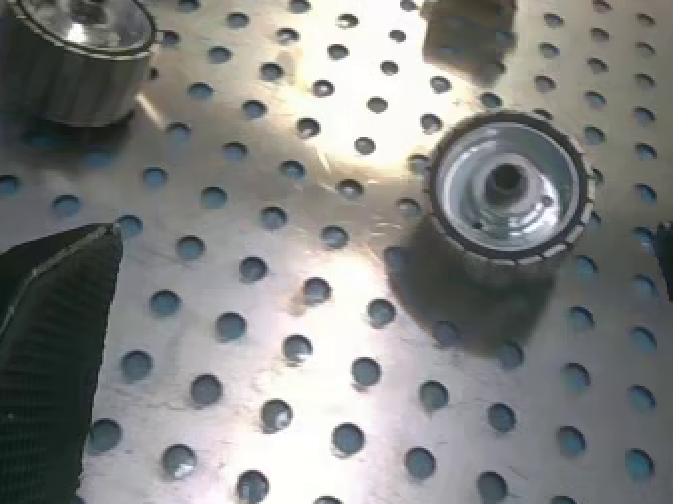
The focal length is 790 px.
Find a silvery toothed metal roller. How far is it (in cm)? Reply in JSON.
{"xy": [77, 41], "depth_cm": 17.8}
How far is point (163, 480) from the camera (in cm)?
14.5
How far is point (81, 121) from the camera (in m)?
0.188
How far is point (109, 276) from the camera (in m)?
0.100
